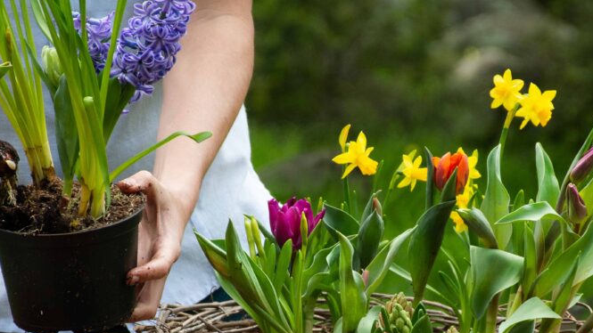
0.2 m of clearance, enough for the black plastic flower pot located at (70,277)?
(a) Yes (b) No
(a)
